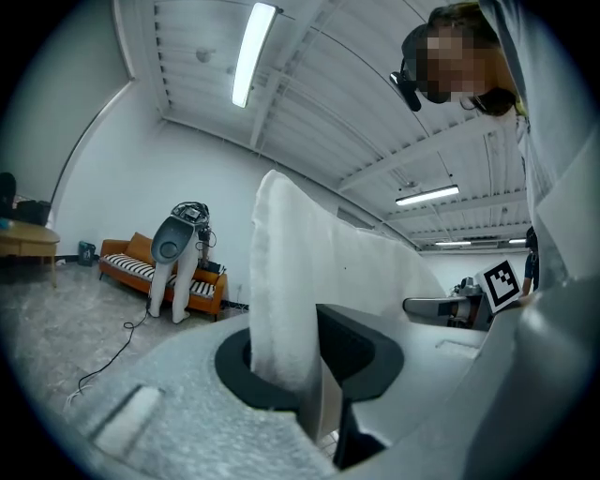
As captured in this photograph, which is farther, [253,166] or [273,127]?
[253,166]

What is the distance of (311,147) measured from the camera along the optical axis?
220.3 cm

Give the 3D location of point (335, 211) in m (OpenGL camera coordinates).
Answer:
(0.726, 0.602, -3.137)

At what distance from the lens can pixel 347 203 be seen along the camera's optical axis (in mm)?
3341

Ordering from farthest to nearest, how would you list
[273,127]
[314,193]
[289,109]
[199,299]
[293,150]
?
[314,193] > [293,150] > [273,127] > [289,109] > [199,299]

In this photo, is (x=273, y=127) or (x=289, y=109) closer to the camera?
(x=289, y=109)

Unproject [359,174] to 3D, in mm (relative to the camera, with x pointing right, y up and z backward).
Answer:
(1049, 1175, -2413)

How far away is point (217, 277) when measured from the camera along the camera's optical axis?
187.8 cm

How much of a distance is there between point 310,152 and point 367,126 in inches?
42.56

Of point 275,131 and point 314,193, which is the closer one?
point 275,131

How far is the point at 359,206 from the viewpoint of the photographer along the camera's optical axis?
3513mm

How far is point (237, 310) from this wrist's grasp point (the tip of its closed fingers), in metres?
2.43

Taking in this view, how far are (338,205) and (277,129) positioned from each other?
203.4 centimetres

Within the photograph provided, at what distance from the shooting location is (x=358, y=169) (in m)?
2.40

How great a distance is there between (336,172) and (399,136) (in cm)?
139.0

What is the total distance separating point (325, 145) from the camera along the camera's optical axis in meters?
2.08

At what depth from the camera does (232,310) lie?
76.76 inches

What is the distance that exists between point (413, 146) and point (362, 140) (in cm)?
75.0

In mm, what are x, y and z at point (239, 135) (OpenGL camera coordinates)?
(-1145, 1852, -2110)

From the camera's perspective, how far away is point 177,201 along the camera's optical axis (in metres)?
1.80

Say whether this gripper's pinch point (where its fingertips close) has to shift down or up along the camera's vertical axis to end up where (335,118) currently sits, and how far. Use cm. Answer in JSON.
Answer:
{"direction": "up", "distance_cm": 165.5}

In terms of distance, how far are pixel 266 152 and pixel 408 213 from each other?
364.1 centimetres

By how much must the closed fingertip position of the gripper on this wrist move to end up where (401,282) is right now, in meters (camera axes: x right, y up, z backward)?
(0.136, -0.012, -0.068)

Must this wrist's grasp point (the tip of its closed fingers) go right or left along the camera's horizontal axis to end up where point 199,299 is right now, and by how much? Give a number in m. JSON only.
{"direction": "left", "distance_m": 1.183}

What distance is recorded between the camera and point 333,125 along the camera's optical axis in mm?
1667

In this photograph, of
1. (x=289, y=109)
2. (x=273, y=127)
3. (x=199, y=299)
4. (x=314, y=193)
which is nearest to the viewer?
(x=199, y=299)

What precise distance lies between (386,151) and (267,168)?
2.06 metres
